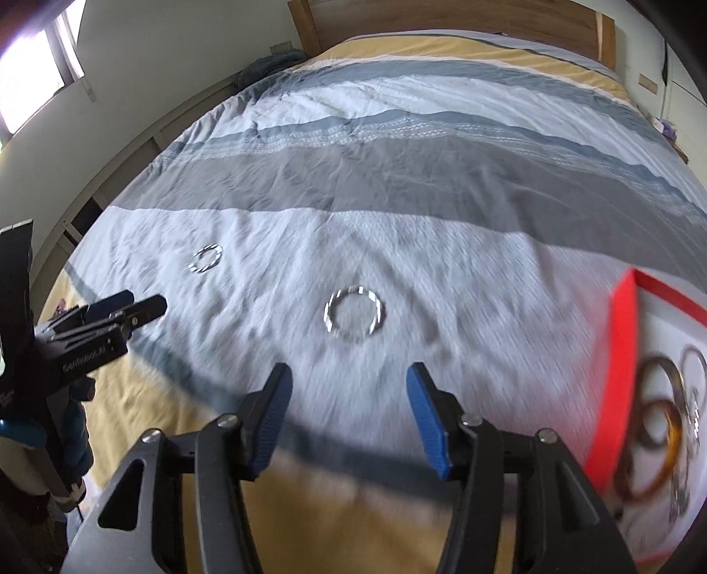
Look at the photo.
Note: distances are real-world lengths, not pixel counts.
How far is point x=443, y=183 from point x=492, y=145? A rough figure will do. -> Close to 115 mm.
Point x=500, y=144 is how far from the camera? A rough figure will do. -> Depth: 264 mm.
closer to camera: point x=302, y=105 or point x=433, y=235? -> Point x=433, y=235, by the look of it.
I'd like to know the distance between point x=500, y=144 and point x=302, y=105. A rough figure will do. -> I'd say 457 mm.
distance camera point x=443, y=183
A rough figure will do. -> Depth: 237 mm.
